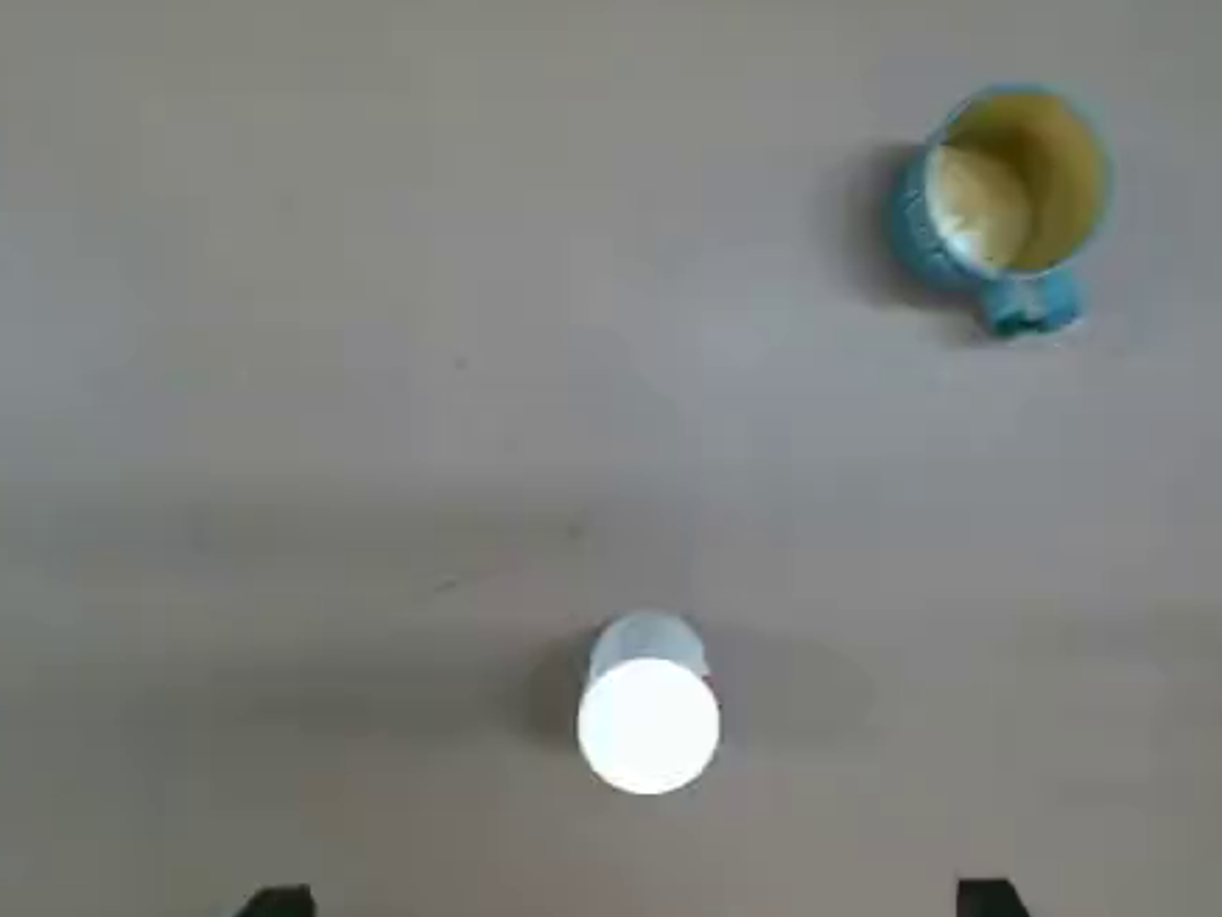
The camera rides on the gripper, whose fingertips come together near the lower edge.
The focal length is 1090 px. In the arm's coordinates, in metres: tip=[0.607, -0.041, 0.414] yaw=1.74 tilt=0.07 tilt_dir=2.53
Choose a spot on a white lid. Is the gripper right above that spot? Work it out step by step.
White lid: at (650, 714)
Going straight down, the gripper lands at: (652, 565)
Error right in the image ≈ -0.001 m
Error up in the image ≈ -0.045 m
Image right, in the arm's axes = (cos(yaw), sin(yaw)) = (cos(1.74), sin(1.74)) = (-0.168, 0.986)
Image up, in the arm's axes = (-sin(yaw), cos(yaw)) = (-0.986, -0.168)
Move = error right × image right + error up × image up = -0.001 × (-0.168, 0.986) + (-0.045) × (-0.986, -0.168) = (0.045, 0.007) m
New position = tip + move = (0.607, -0.041) + (0.045, 0.007) = (0.652, -0.034) m
Length of the move = √(0.045² + 0.007²) = 0.046 m
Lined up (within 0.02 m)? 0.046 ≥ 0.02, so no
